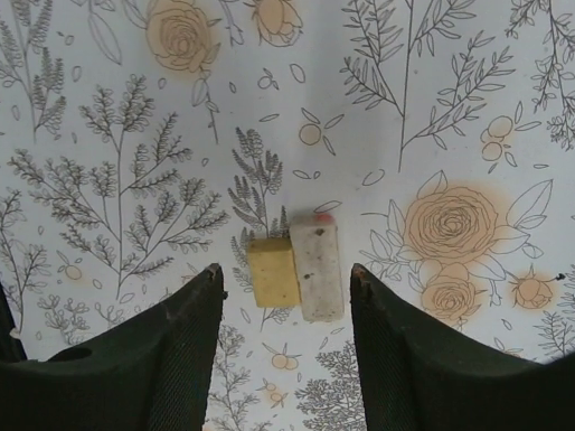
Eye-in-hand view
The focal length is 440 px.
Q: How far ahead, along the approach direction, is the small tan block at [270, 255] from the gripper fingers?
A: Something like 0.034 metres.
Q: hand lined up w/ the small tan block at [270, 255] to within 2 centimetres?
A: no
